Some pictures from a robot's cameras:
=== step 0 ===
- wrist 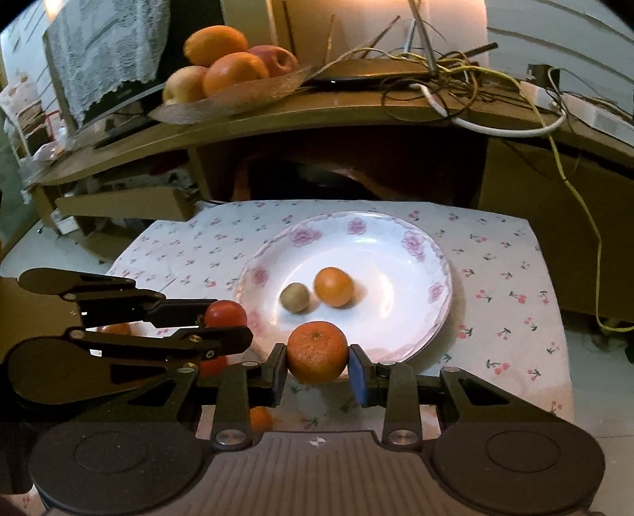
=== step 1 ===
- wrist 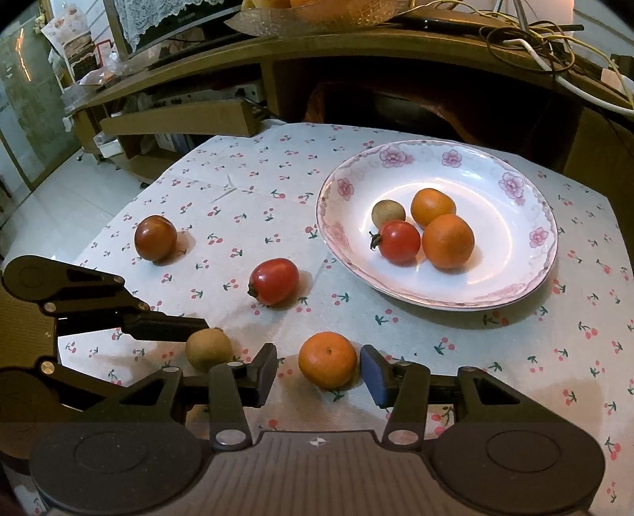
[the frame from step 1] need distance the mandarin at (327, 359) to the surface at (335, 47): 281 mm
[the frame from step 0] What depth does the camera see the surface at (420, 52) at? 360 mm
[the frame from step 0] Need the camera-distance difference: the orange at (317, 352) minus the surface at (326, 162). -216 mm
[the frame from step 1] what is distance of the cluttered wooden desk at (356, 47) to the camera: 216 mm
